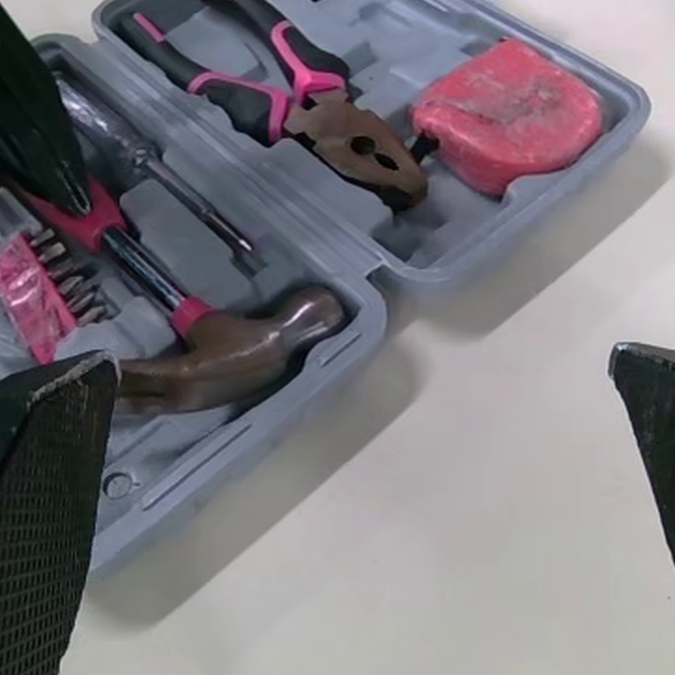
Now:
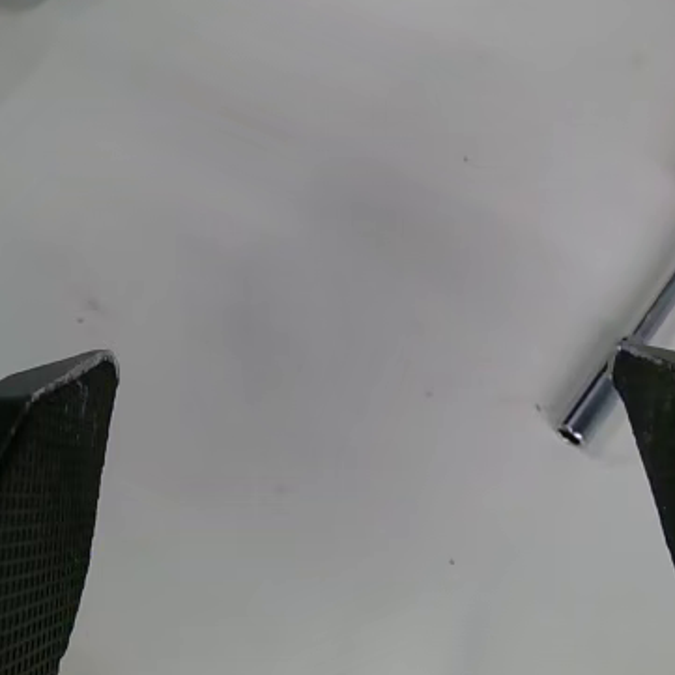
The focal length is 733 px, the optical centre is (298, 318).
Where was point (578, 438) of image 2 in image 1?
out of view
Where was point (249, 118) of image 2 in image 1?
out of view
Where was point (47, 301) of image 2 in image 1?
out of view
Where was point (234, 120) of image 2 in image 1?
out of view
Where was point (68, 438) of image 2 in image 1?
on the gripper
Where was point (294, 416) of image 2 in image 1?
out of view
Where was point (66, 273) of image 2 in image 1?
out of view
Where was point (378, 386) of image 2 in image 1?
out of view
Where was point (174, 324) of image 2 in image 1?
out of view
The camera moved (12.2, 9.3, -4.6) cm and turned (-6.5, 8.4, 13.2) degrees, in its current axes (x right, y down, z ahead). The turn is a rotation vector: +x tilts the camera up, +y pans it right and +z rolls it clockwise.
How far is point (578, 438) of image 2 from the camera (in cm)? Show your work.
Same point in image 1: out of view, so can't triangulate
Depth by eye ~ 19.0 cm
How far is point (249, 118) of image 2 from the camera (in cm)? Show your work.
Same point in image 1: out of view, so can't triangulate
Depth by eye ~ 24.7 cm
